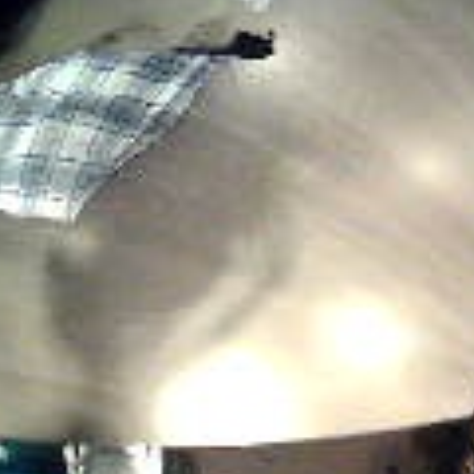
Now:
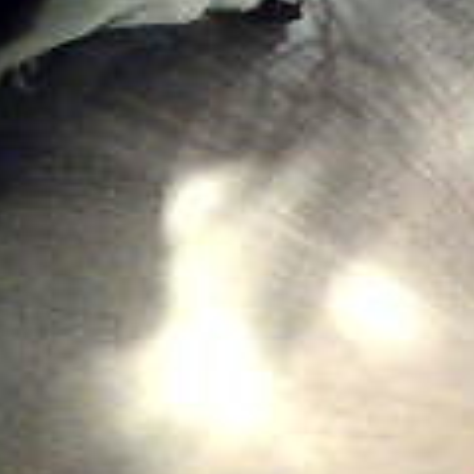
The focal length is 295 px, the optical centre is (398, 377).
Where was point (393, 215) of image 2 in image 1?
[316, 151]
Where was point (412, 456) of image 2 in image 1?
[354, 281]
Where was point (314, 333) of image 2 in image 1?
[293, 190]
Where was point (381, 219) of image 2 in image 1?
[312, 152]
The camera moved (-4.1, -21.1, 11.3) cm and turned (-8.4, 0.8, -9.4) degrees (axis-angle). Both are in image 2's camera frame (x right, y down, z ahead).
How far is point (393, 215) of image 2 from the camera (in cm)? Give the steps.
Match in image 1: (316, 151)
Lens distortion: too large to triangulate
Depth ≈ 8.9 cm
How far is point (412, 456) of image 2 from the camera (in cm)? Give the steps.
Match in image 1: (354, 281)
Lens distortion: small
Corrected for the turn = (354, 281) rotated by (8.4, -0.8, 9.4) degrees = (368, 224)
Shift in y = 224 - 456 = -232 px
Pixels from centre = 224 - 377 = -153 px
Depth = (focal length * move down - pixels from centre * move ahead) / shift = (295 * (-21.1) - (-153) * 11.3) / (-232) = (-6224.5 - (-1728.9)) / (-232) = -4495.6 / (-232) = 19.4 cm
